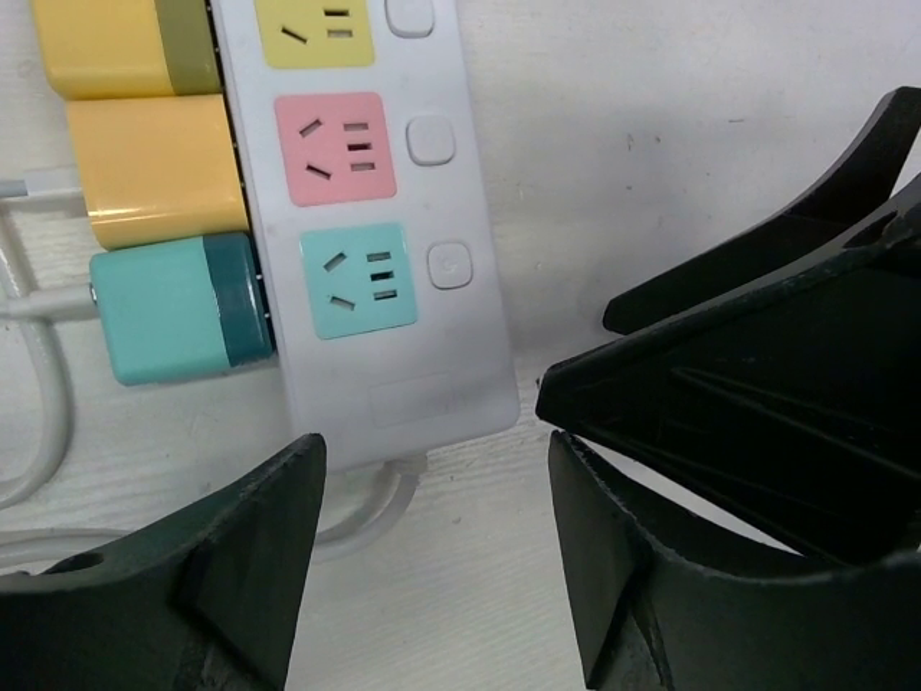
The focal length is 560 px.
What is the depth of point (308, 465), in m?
0.14
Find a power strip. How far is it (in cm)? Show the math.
Pixel: (350, 97)
Endpoints: (256, 239), (484, 198)
Size in the image = √((484 - 256)² + (239 - 198)²) = 232 px
Actual size ≈ 7.6 cm
Depth = focal length × actual size / size in the image = 560 × 7.6 / 232 = 18.3 cm
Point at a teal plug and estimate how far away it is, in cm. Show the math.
Pixel: (180, 303)
Endpoints: (167, 242), (195, 377)
Size in the image = √((195 - 167)² + (377 - 242)²) = 138 px
Actual size ≈ 4.1 cm
Depth = focal length × actual size / size in the image = 560 × 4.1 / 138 = 16.6 cm
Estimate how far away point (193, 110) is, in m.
0.16
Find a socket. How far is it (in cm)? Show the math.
Pixel: (356, 267)
Endpoints: (350, 228), (368, 331)
Size in the image = √((368 - 350)² + (331 - 228)²) = 105 px
Actual size ≈ 3.3 cm
Depth = focal length × actual size / size in the image = 560 × 3.3 / 105 = 17.6 cm
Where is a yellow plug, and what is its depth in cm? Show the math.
Pixel: (154, 157)
Endpoints: (147, 100), (167, 239)
Size in the image = √((167 - 147)² + (239 - 100)²) = 140 px
Actual size ≈ 4.0 cm
Depth = focal length × actual size / size in the image = 560 × 4.0 / 140 = 16.0 cm
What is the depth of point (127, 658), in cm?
6.1
